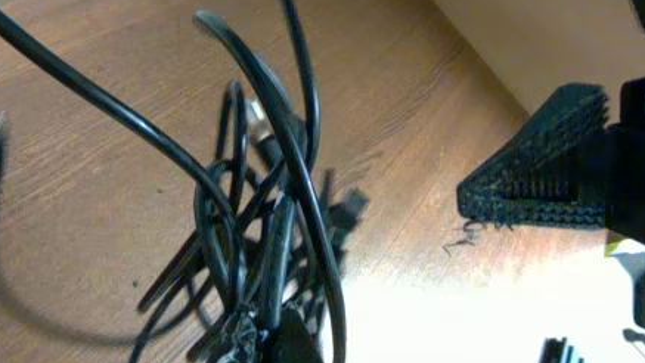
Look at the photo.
The depth of point column 589, row 238 exceeds that of point column 592, row 185 by 0.584 m.
A straight line from point column 501, row 61 to point column 589, row 238 would be 0.319 m long.
From point column 353, row 282 to point column 592, row 185 it is 0.293 m.
Measured from the camera, point column 501, row 61 is 0.831 m away.
Between point column 8, row 298 and point column 2, row 47, the object deeper in the scene is point column 2, row 47.
Point column 8, row 298 and point column 168, row 24 are 0.301 m apart.
Along the camera's viewing axis, point column 168, row 24 is 0.475 m out.
